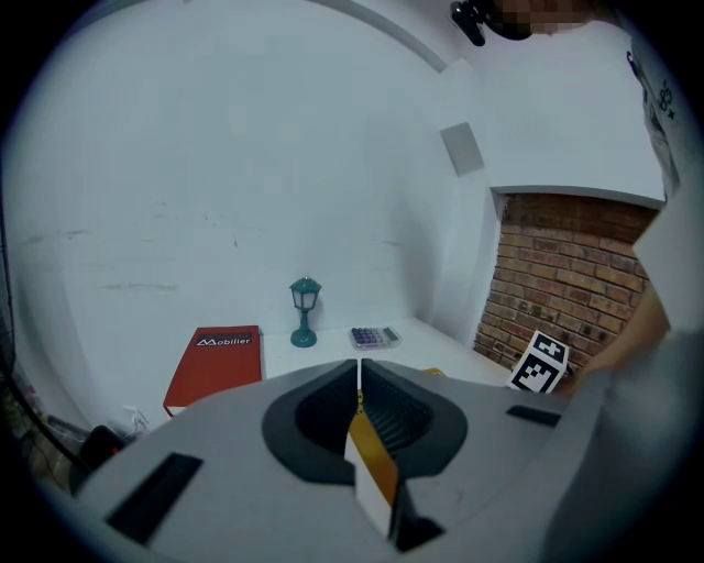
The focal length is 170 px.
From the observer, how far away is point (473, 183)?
610 millimetres

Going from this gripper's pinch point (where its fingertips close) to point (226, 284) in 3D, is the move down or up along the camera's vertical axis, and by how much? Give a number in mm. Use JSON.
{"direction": "up", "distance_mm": 39}

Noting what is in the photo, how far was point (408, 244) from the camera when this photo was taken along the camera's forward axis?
61.3cm

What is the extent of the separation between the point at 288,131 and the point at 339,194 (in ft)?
0.744

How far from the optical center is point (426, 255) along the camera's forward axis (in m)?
0.674

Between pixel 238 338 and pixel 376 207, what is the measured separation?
546 millimetres

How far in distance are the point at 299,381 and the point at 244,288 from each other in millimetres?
404

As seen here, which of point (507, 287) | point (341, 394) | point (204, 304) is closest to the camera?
point (341, 394)

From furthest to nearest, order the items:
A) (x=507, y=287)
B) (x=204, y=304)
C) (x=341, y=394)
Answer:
(x=507, y=287) → (x=204, y=304) → (x=341, y=394)

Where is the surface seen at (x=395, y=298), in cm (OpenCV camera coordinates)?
(16.2, 7.9, 64.4)

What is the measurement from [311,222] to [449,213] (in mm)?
643

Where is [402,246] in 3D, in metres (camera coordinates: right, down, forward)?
(0.178, -0.119, 0.601)

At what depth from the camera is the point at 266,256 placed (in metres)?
0.398

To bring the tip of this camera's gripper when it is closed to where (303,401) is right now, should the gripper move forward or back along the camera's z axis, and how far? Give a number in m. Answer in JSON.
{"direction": "back", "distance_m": 0.052}

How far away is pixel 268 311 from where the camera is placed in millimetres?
428

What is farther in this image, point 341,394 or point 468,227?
point 468,227

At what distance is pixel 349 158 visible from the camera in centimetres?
43.5

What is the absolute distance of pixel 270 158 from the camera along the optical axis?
34.1cm

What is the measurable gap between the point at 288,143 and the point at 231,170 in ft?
0.535

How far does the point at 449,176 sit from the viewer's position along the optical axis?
651 mm

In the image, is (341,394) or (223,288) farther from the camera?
(223,288)

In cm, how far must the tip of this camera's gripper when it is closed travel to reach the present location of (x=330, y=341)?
39.0

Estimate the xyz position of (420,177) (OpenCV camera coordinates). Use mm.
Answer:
(262, -402, 573)

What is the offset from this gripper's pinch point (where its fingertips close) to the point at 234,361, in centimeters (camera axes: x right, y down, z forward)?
(-24.9, 11.3, 16.2)

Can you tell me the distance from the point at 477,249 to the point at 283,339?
816mm

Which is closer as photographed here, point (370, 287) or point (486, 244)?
point (370, 287)

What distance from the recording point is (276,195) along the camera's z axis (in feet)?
1.226
